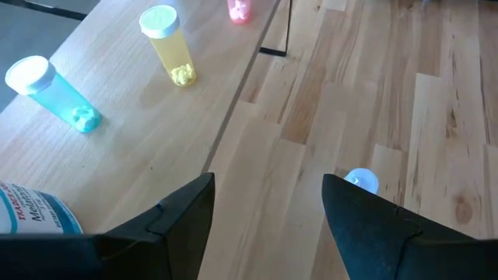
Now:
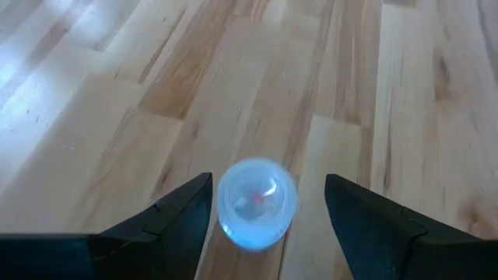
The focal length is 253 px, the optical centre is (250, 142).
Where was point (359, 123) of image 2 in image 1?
[401, 149]
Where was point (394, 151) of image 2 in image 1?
[419, 166]
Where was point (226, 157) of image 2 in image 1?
[330, 165]
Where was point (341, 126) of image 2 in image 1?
[391, 151]
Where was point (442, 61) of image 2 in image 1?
[452, 113]
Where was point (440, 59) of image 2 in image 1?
[451, 112]
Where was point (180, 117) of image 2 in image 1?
[304, 143]
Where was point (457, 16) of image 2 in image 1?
[465, 83]
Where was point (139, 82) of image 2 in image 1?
[278, 122]
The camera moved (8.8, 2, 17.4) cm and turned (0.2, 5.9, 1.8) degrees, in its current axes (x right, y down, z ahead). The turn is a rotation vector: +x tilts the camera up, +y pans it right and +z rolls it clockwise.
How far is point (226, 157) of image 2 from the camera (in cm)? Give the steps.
Match in image 1: (330, 165)
Lens distortion: small
Without the rotation = (330, 165) rotated by (-0.2, -5.9, -1.8) degrees = (303, 163)
Disparity in x = 303 − 226 = 77 px
Pixels from centre = 303 − 250 = 53 px
Depth = (focal length × move right − pixels from centre × move ahead) ÷ disparity = (253 × 8.8 − 53 × 17.4) ÷ 77 = (2226.4 − 922.2) ÷ 77 = 1304.2 ÷ 77 = 16.9 cm
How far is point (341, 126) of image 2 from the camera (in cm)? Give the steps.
Match in image 1: (391, 151)
Lens distortion: small
Without the rotation = (391, 151) rotated by (-0.2, -5.9, -1.8) degrees = (359, 148)
Disparity in y = 148 − 126 = 22 px
Pixels from centre = 148 − 142 = 6 px
Depth = (focal length × move down − pixels from centre × move ahead) ÷ disparity = (253 × 2 − 6 × 17.4) ÷ 22 = (506 − 104.4) ÷ 22 = 401.6 ÷ 22 = 18.3 cm
